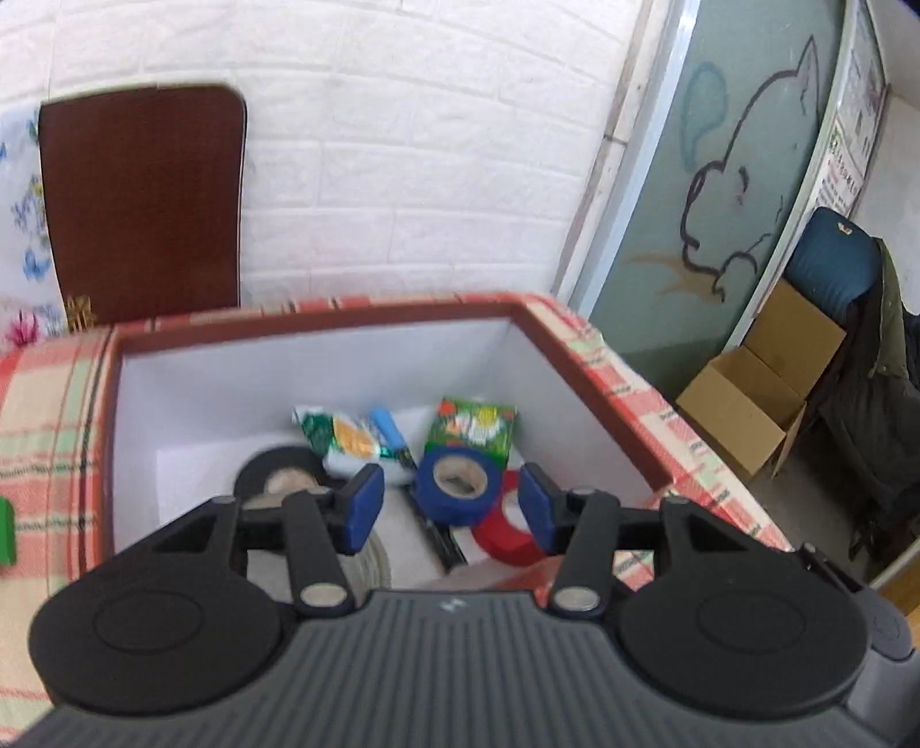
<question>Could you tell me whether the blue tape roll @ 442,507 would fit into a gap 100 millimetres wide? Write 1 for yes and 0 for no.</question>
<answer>1</answer>
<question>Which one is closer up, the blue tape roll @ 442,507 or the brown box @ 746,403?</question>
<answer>The blue tape roll</answer>
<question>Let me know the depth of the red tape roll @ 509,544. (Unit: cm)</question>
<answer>Approximately 25.1 centimetres</answer>
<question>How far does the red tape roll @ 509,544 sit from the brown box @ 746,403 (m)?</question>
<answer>Approximately 0.984 metres</answer>
